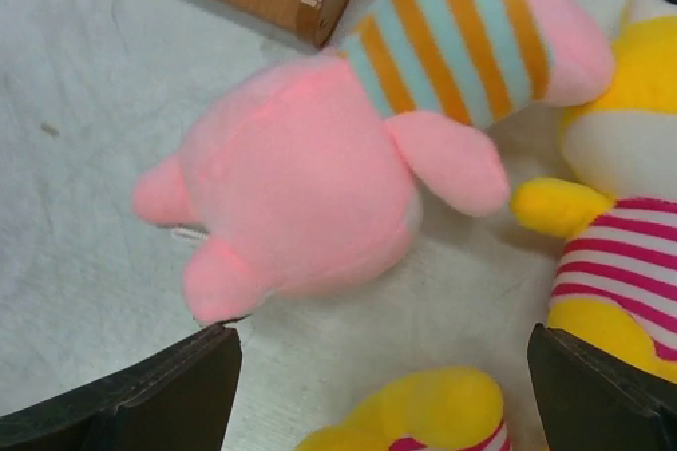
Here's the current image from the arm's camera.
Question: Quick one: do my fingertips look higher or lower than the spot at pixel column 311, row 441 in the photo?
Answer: Higher

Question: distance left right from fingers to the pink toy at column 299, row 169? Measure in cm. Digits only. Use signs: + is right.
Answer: -2.9

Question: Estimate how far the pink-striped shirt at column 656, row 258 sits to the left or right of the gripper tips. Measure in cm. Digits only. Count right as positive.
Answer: +11.6

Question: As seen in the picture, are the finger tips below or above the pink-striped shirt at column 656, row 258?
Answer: Below

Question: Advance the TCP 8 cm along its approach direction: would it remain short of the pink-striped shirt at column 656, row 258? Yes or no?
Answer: No

